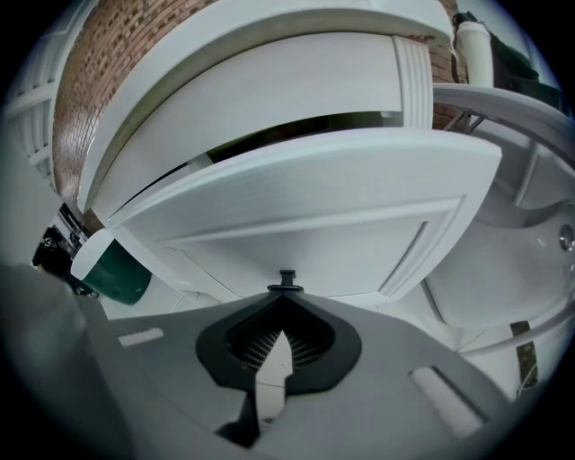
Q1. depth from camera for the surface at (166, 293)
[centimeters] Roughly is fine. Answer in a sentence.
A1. Seen from the camera, the surface at (166, 293) lies at a depth of 82 cm.

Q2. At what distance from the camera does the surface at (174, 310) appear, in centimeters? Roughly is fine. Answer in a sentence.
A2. Along the camera's viewing axis, the surface at (174, 310) is 70 cm out.

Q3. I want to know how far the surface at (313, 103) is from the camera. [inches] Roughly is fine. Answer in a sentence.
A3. The surface at (313, 103) is at a depth of 4 in.

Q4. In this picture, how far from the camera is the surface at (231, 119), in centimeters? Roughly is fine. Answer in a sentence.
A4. Measured from the camera, the surface at (231, 119) is 12 cm away.

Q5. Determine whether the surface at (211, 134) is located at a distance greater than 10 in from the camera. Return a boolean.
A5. false

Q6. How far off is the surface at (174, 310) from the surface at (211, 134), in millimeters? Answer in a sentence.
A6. The straight-line distance between the surface at (211, 134) and the surface at (174, 310) is 1140 mm.

